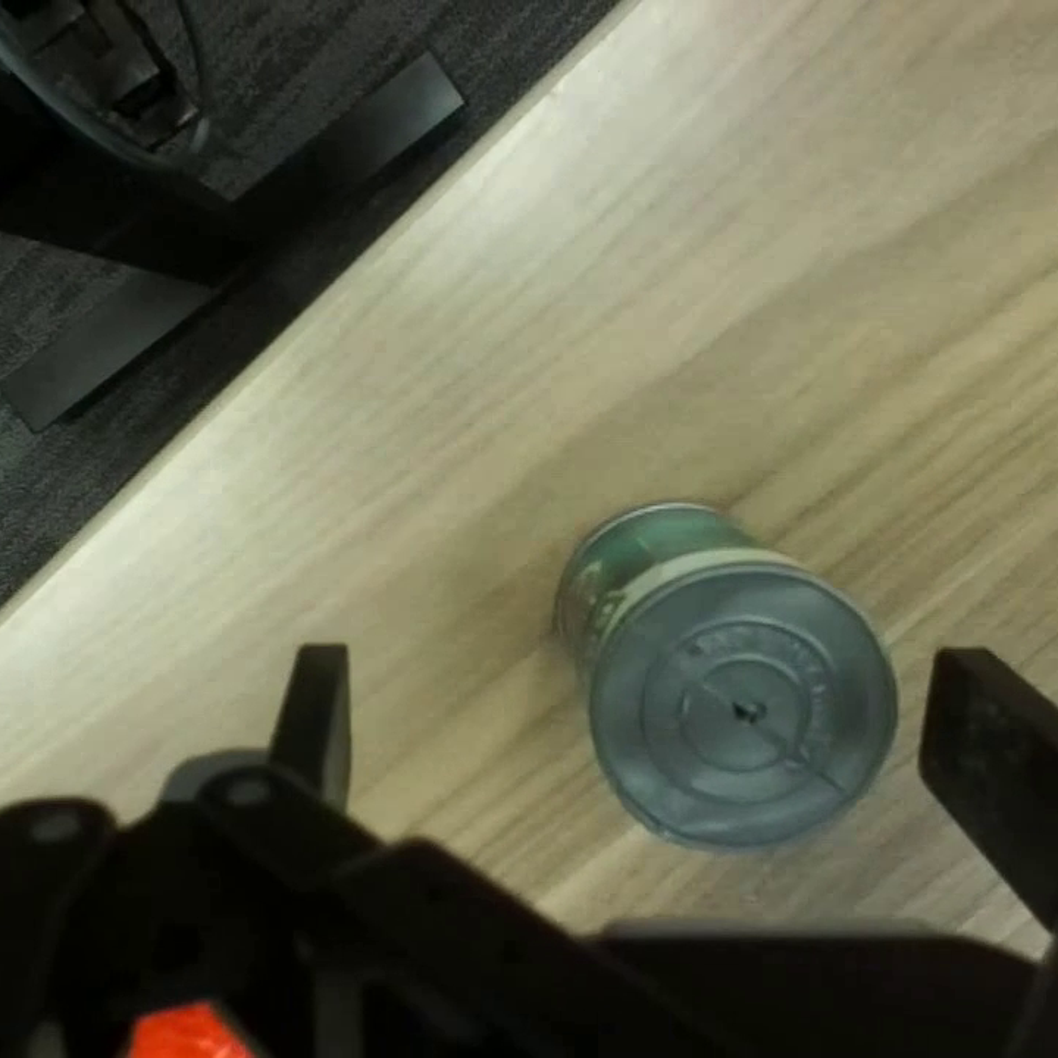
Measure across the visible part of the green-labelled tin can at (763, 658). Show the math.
True size ≈ 4.3 cm
Edge pixels: (589, 711), (870, 626)
Size in pixels = √((870 - 589)² + (711 - 626)²) = 294 px
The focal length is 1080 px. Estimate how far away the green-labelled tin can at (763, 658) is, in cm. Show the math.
Depth = focal length × true size / size in pixels = 1080 × 4.3 / 294 = 15.8 cm
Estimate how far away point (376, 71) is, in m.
1.221
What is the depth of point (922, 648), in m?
0.223
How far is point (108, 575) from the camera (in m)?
0.225
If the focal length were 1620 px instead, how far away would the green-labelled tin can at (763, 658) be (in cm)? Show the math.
Depth = focal length × true size / size in pixels = 1620 × 4.3 / 294 = 23.7 cm
